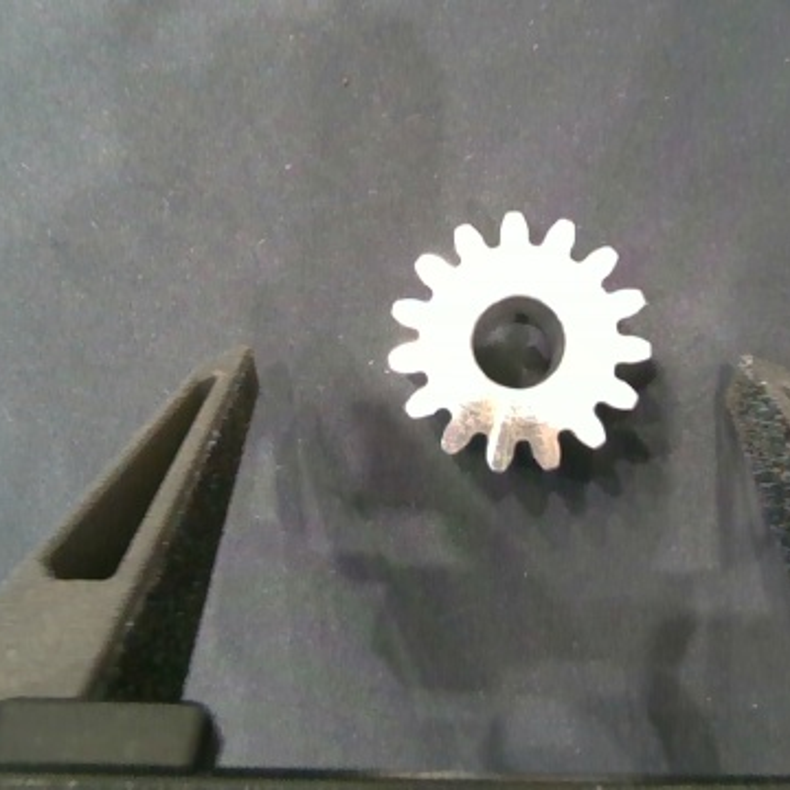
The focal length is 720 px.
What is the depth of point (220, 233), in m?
0.14
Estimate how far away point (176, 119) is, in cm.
14.5
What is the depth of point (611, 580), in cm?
14.4
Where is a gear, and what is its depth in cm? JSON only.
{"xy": [518, 277], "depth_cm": 11.9}
